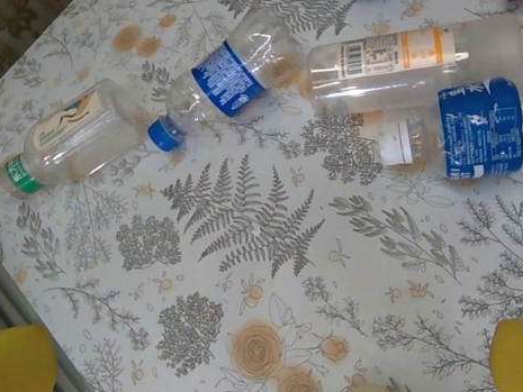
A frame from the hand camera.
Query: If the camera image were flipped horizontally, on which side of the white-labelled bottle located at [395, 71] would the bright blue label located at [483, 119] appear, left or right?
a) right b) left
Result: b) left
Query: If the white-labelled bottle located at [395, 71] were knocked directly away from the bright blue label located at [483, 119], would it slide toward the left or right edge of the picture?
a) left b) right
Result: a) left
